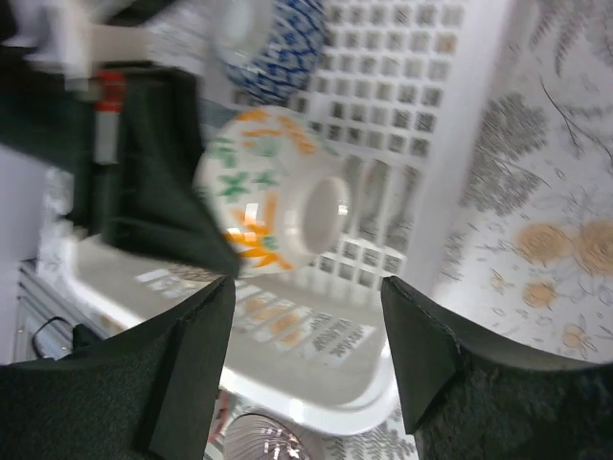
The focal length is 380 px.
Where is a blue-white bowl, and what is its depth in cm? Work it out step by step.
Position in the image: (269, 40)
Edge pixels: (215, 52), (320, 52)
Span in the image = 320 - 215 = 105 px
Real span ≈ 9.2 cm
Distance = focal length · real span / span in the image = 380 · 9.2 / 105 = 33.3 cm
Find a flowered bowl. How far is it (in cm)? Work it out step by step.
Position in the image: (269, 179)
Edge pixels: (236, 117), (313, 258)
Span in the image = √((313 - 236)² + (258 - 117)²) = 161 px
Real span ≈ 9.8 cm
Distance = focal length · real span / span in the image = 380 · 9.8 / 161 = 23.1 cm
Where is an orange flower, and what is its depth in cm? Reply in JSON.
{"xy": [259, 237], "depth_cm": 22.1}
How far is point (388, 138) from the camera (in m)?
0.31
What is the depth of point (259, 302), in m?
0.34
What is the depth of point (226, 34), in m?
0.32
